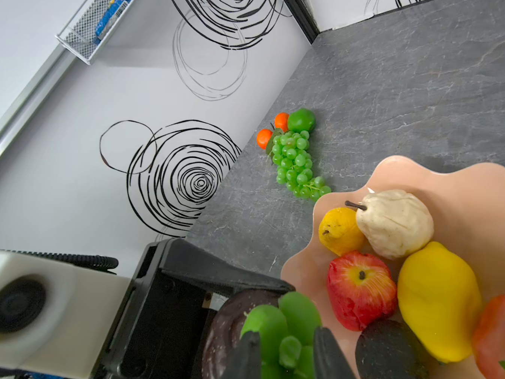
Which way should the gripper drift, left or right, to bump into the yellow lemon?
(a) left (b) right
(b)
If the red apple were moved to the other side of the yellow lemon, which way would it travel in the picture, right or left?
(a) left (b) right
(b)
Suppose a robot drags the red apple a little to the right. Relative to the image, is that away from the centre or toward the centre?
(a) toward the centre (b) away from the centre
(b)
